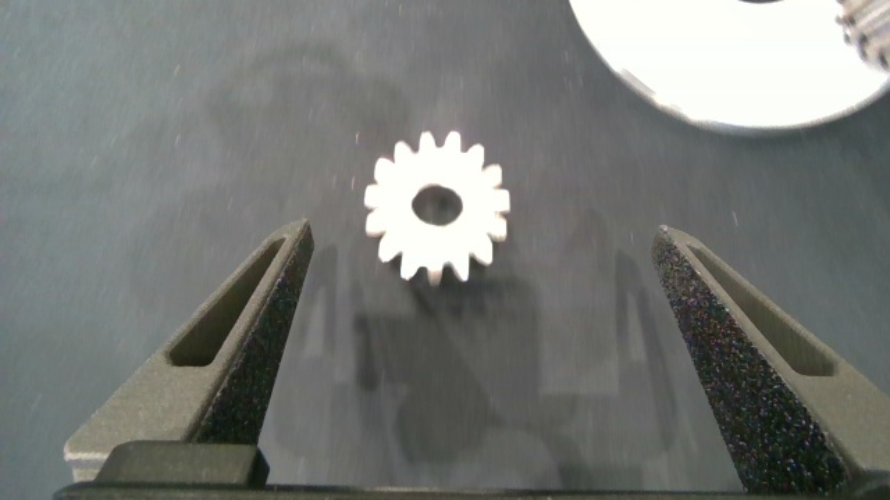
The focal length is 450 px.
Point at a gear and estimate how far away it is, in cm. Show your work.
Position in the image: (434, 245)
Edges: (370, 208), (508, 208)
Size in pixels = 508 − 370 = 138 px
Actual size ≈ 4.0 cm
Depth = focal length × actual size / size in pixels = 450 × 4.0 / 138 = 13.0 cm
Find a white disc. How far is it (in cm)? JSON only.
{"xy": [743, 64], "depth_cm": 16.4}
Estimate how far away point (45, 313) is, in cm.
14.5
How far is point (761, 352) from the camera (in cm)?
8.1
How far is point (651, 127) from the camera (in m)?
0.165
